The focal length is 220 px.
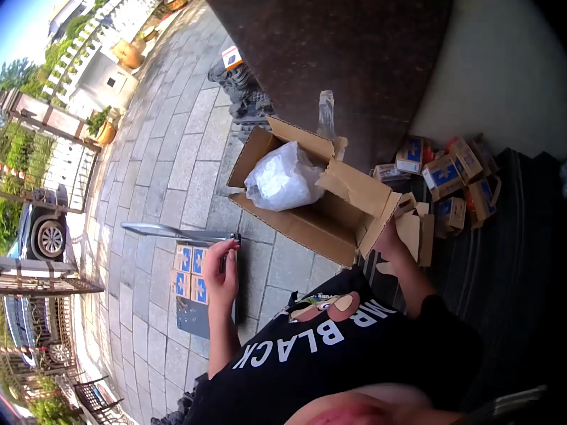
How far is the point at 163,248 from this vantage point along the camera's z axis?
1913 millimetres

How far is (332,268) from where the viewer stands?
1452 mm

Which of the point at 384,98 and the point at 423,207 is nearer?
the point at 384,98

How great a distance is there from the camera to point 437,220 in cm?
99.8

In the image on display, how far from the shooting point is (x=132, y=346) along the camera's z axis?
182.0cm

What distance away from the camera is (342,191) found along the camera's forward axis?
28.4cm

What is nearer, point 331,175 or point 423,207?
point 331,175

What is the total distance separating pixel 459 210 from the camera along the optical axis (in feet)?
2.813

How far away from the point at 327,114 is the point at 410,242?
927 millimetres

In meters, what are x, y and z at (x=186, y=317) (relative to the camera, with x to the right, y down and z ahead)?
(-0.794, 0.883, 1.543)

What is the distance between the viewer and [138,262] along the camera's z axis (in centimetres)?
199.6

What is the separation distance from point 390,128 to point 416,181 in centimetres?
48.8

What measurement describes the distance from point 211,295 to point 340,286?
458 mm

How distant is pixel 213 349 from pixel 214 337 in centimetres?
3.3

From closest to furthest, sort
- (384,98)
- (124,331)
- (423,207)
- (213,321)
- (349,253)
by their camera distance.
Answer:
(349,253) → (213,321) → (384,98) → (423,207) → (124,331)

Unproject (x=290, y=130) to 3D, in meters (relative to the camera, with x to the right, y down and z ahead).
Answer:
(0.011, -0.118, 0.302)

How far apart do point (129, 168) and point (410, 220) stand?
9.794 feet

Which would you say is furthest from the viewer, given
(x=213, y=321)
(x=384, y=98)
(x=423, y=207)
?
(x=423, y=207)

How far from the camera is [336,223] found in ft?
1.425

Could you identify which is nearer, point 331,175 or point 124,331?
point 331,175

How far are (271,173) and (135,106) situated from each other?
3.511 metres

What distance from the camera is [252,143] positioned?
0.289 meters

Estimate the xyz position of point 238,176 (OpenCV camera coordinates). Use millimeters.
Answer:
(-63, -49, 296)
